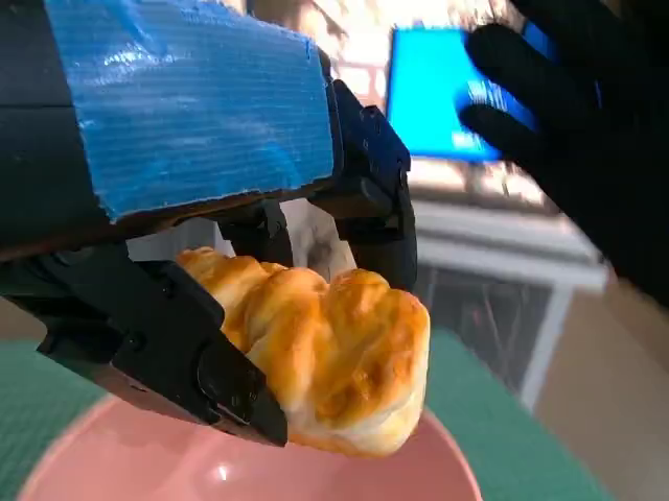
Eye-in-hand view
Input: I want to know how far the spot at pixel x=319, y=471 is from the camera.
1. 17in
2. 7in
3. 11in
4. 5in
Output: 3
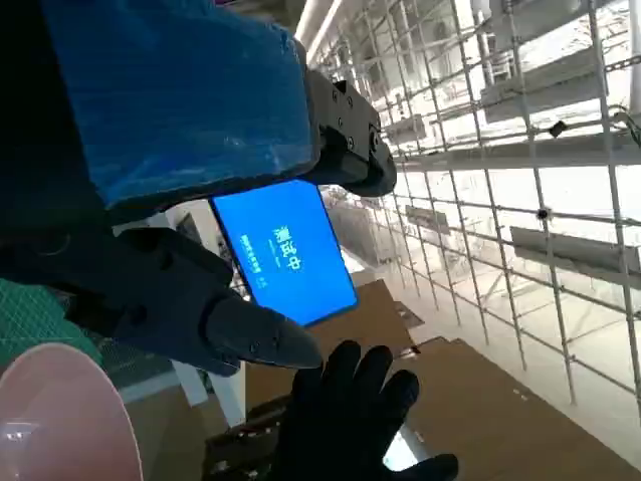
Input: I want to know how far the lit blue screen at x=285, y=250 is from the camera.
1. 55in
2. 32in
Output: 1
